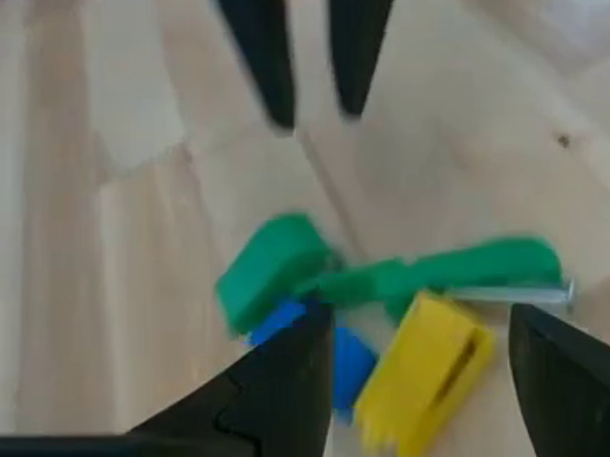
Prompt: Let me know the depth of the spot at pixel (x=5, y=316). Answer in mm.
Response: ~221 mm

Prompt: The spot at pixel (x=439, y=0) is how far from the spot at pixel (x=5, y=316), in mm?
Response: ~220 mm

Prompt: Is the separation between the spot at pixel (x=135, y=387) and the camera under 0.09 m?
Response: Nope

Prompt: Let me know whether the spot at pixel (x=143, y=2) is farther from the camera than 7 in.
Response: Yep

